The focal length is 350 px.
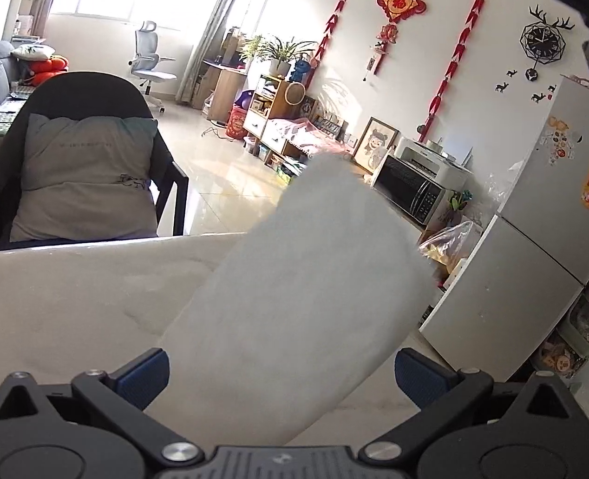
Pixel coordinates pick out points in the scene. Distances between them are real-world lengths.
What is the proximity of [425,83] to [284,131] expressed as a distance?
1.479 meters

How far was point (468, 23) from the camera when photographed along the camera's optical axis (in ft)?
6.509

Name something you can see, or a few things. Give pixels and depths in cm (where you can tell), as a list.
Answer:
- white bag [300, 300]
- microwave [416, 189]: 217.8 cm
- marble table [58, 300]: 27.4 cm
- fridge [537, 244]: 142.6 cm
- chair [85, 95]: 80.4 cm

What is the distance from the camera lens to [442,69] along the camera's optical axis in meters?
2.232

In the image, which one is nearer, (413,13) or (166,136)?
(413,13)

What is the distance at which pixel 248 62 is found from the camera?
13.139 feet

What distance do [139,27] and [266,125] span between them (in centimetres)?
253.9

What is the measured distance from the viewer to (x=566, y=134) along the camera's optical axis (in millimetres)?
1268

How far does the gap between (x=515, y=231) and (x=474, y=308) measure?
18.80 inches

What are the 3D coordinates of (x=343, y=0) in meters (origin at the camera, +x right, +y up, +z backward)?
(0.515, 2.419, -2.867)

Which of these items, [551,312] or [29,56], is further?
[29,56]

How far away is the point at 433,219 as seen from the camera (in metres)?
2.130

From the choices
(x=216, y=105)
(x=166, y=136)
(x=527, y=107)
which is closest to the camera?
(x=527, y=107)

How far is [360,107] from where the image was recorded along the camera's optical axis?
2.904 metres

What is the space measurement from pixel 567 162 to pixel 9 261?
1955 mm

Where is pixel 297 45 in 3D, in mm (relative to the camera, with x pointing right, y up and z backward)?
(45, 2141, -3407)

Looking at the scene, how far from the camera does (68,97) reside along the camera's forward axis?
0.774 meters

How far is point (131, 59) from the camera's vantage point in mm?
3924
